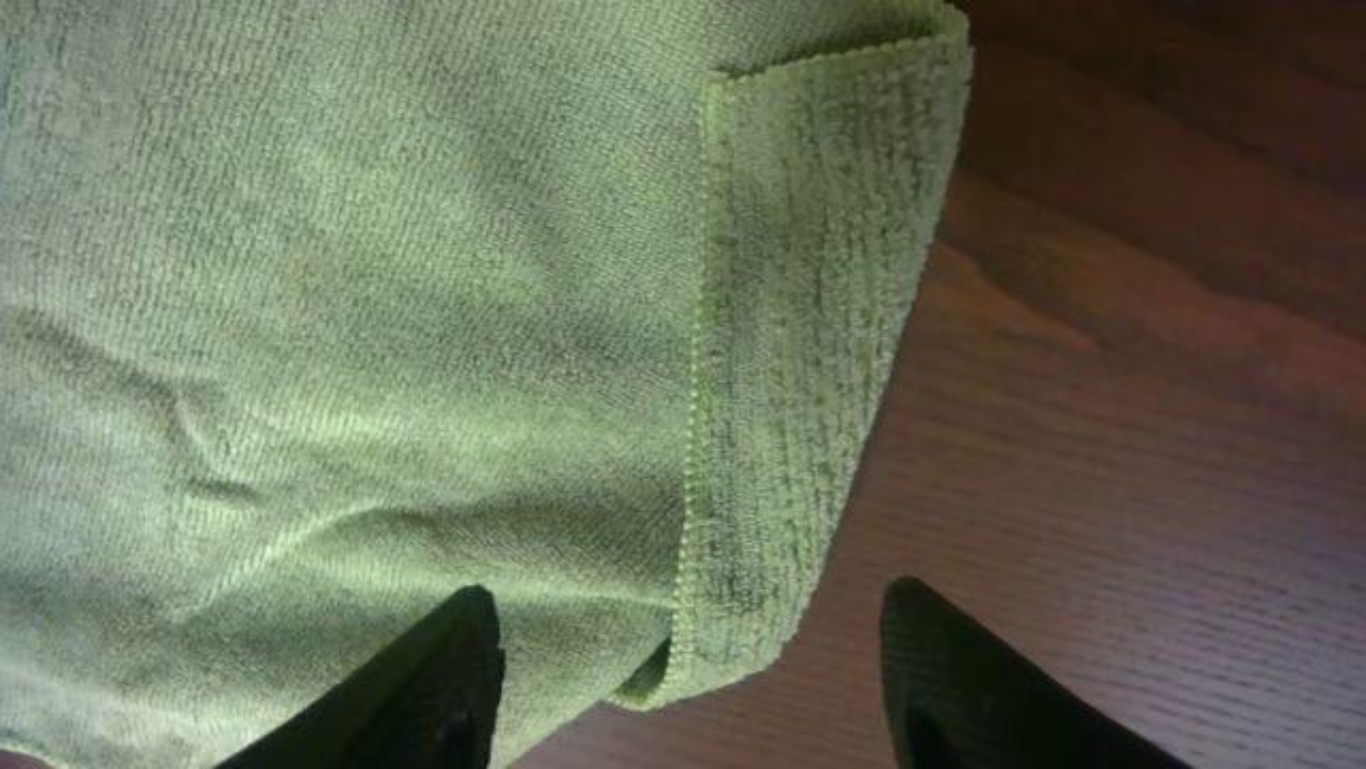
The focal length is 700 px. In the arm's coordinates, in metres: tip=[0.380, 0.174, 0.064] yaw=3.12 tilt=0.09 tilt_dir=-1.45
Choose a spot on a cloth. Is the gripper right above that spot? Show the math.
Cloth: at (323, 321)
Going straight down, the gripper lands at: (681, 450)
Error right in the picture ≈ -0.084 m
Error up in the picture ≈ 0.024 m
Picture right, in the arm's axes = (cos(yaw), sin(yaw)) = (cos(3.12), sin(3.12)) = (-1.000, 0.022)
Picture up, in the arm's axes = (-sin(yaw), cos(yaw)) = (-0.022, -1.000)
Move = error right × picture right + error up × picture up = -0.084 × (-1.000, 0.022) + 0.024 × (-0.022, -1.000) = (0.083, -0.026) m
New position = tip + move = (0.380, 0.174) + (0.083, -0.026) = (0.463, 0.148) m
Distance to move = √(0.083² + (-0.026)²) = 0.087 m
Lined up (within 0.02 m)? 0.087 ≥ 0.02, so no
